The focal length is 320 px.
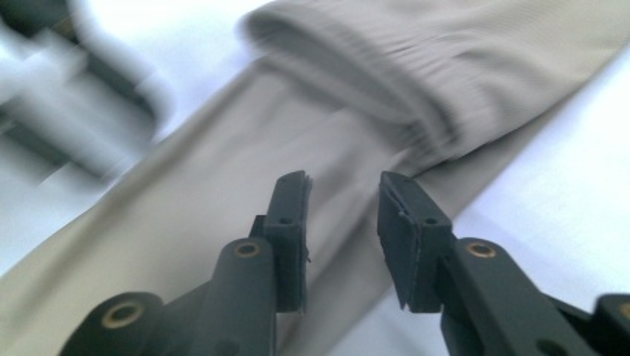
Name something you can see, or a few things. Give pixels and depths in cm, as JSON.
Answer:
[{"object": "hem", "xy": [416, 95], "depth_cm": 11.9}, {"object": "cloth", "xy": [223, 193], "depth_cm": 13.2}]

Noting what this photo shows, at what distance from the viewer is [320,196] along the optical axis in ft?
0.376

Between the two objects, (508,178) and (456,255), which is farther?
(508,178)

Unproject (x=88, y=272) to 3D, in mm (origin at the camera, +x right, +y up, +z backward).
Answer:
(-88, -37, -125)

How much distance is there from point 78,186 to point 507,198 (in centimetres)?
19.9

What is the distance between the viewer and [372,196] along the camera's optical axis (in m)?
0.112

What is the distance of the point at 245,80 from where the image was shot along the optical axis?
171 mm

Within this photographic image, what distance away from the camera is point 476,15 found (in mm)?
167

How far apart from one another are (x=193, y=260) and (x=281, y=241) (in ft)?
0.186

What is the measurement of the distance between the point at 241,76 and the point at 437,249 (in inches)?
5.48

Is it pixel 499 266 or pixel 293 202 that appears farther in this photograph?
pixel 293 202

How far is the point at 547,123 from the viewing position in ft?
0.468

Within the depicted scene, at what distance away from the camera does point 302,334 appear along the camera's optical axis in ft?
0.349

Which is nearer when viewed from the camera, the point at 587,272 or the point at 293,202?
the point at 293,202

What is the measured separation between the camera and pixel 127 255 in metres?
0.123

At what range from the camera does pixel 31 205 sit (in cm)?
16.1

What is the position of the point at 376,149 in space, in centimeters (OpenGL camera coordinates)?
(2.3, 1.1, -12.2)

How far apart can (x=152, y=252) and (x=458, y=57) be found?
0.143 m
